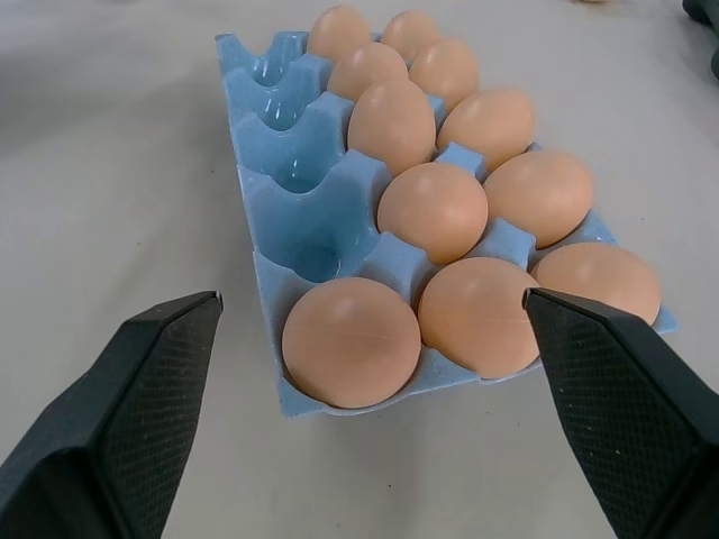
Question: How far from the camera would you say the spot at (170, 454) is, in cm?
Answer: About 7.3 centimetres.

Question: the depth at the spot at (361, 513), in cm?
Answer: About 13.3 centimetres.

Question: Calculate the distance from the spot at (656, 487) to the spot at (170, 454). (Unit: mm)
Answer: About 74 millimetres.

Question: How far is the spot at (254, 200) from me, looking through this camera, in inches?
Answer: About 6.5 inches.

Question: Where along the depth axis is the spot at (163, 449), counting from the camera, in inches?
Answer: About 2.8 inches.

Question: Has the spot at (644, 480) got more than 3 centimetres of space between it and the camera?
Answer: Yes.

